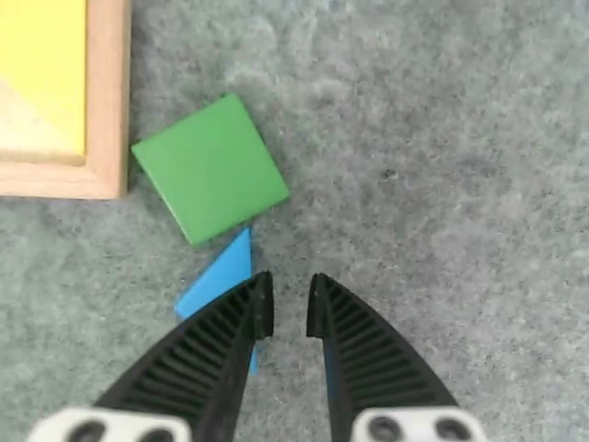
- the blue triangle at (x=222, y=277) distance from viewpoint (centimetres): 13.0
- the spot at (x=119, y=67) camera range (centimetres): 12.0
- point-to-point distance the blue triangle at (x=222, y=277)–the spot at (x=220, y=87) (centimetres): 6.1
